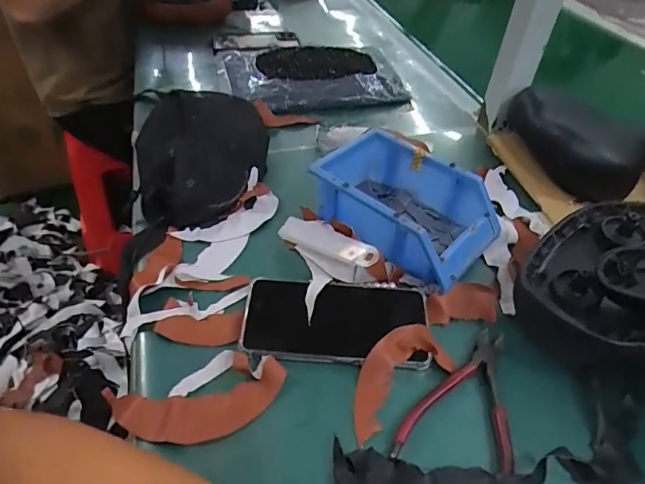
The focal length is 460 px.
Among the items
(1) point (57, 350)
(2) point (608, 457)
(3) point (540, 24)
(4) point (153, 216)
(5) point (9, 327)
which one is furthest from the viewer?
(5) point (9, 327)

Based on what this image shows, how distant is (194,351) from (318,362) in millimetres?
108

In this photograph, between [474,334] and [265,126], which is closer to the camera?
[474,334]

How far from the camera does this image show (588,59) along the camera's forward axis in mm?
1727

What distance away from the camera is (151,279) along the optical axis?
0.453m

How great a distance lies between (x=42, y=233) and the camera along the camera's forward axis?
1.504m

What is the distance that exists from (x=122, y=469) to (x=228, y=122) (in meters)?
0.533

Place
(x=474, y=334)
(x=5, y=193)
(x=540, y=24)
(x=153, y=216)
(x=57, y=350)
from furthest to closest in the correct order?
(x=5, y=193), (x=57, y=350), (x=540, y=24), (x=153, y=216), (x=474, y=334)

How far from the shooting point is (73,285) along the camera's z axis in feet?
4.331

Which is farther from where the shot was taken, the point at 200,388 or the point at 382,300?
the point at 382,300

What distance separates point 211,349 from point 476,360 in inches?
9.01

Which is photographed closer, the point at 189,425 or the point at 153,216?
the point at 189,425

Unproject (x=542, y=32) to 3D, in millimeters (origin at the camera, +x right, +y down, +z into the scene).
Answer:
(287, -274, 600)

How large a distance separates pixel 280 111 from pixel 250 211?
0.871ft

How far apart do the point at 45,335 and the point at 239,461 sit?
2.833 feet

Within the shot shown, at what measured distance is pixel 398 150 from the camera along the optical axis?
1.766 feet

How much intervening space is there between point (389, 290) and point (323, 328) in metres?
0.076

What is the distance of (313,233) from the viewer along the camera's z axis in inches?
19.04

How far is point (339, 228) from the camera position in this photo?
479 mm

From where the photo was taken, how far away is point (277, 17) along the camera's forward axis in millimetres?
1124

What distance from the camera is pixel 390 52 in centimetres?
91.4

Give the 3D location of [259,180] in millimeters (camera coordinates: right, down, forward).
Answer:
(-76, -75, 554)

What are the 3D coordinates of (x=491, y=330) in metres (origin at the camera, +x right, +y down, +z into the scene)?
(0.156, 0.082, 0.422)
